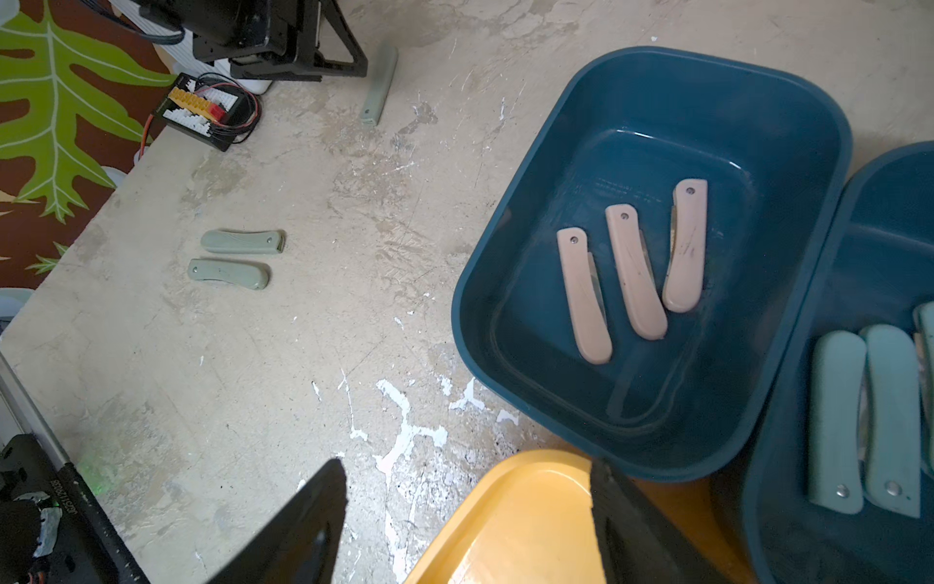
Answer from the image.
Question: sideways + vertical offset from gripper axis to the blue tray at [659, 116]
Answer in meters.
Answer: 0.149 m to the right; 0.087 m up

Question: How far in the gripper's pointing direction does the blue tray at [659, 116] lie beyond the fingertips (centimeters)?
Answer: Roughly 22.3 cm

